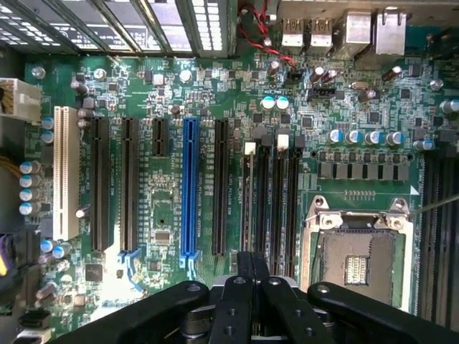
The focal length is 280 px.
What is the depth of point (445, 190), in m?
0.191
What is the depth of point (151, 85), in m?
0.192
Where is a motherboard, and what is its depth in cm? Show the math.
Location: (181, 164)
Endpoints: (29, 196), (423, 186)
Apparent span = sqrt((423 - 29)**2 + (196 - 186)**2) = 394 px
True span ~ 26.6 cm
Depth = focal length * true span / apparent span = 280 * 26.6 / 394 = 18.9 cm
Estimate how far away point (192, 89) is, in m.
0.191
